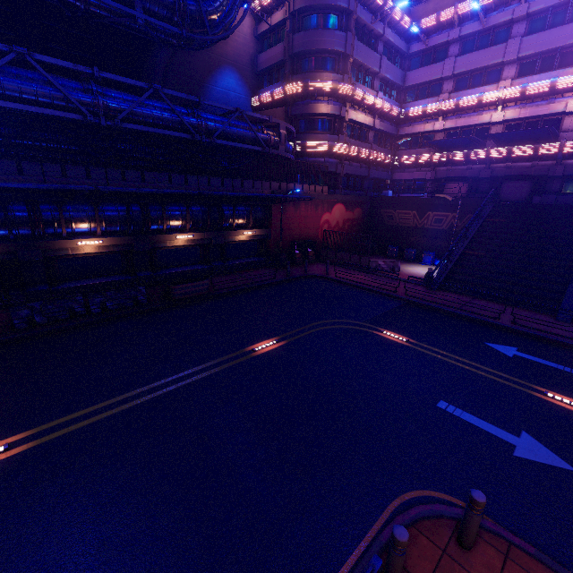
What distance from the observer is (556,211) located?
66.6 ft

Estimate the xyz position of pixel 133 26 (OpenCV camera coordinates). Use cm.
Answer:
(-892, -1521, 1675)

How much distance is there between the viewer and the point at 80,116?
12.7m

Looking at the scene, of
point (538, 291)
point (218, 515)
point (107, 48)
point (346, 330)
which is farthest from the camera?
point (107, 48)

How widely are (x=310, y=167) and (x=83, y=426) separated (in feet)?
76.6

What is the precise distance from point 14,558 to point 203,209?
57.7 feet

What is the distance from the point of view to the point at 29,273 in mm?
14164

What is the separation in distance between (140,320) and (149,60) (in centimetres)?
2178

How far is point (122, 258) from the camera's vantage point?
1691 centimetres

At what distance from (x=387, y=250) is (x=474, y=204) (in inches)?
351

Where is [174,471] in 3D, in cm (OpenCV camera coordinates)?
(-238, 392, 607)

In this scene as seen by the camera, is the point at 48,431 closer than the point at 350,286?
Yes

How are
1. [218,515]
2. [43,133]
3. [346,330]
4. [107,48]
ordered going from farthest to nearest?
1. [107,48]
2. [43,133]
3. [346,330]
4. [218,515]

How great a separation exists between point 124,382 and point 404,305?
1405cm

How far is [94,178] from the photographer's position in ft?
48.1

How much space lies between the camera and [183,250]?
64.0 ft

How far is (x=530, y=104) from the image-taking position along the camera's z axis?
79.4ft

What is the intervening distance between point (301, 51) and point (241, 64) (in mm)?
6653

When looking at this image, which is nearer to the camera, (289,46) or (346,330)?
(346,330)

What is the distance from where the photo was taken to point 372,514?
5.36m

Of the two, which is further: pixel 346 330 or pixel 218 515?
pixel 346 330

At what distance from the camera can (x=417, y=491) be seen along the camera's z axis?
5.83 m

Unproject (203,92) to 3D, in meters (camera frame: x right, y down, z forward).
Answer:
(-7.48, -17.51, 25.88)
